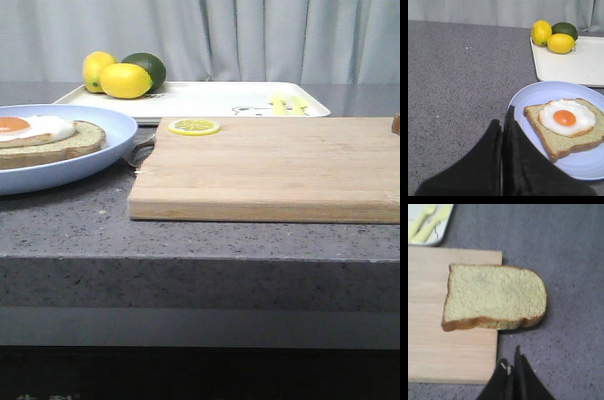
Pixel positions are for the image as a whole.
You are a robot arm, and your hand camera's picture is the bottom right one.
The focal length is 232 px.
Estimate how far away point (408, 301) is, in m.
0.33
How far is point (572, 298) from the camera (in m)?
0.37
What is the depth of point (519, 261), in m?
0.42
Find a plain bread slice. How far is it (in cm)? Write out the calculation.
Position in the image: (493, 297)
Edges: (446, 297), (547, 300)
Span in pixels = sqrt((547 - 446)**2 + (300 - 297)**2) = 101 px
Actual span ~ 13.9 cm
Distance = focal length * actual span / span in pixels = 232 * 13.9 / 101 = 31.9 cm
